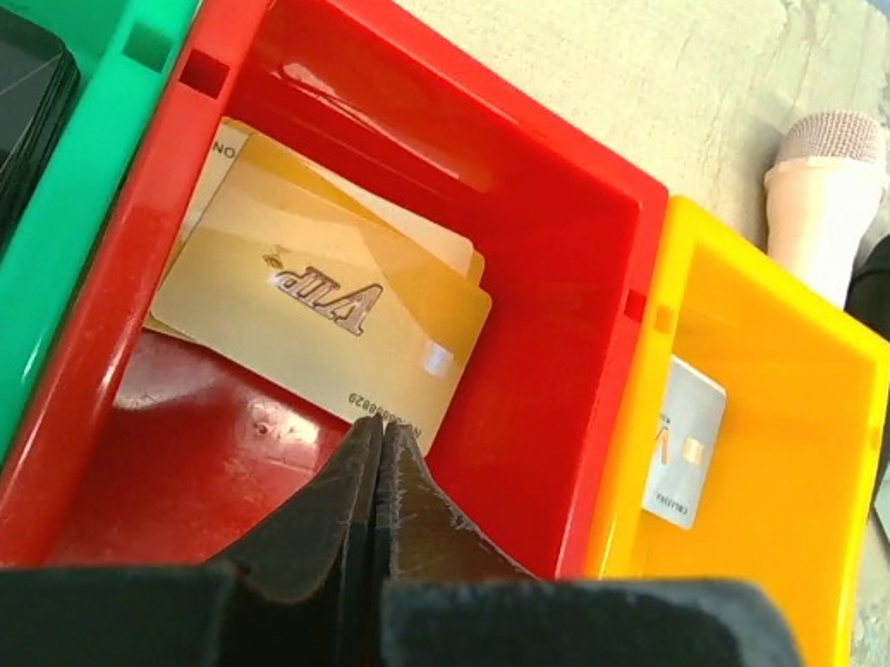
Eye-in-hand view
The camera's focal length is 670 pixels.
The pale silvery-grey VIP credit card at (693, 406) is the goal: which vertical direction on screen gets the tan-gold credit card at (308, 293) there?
down
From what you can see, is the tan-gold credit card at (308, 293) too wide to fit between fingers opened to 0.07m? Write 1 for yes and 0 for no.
0
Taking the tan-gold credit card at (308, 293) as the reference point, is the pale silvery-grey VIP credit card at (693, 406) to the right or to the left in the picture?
right
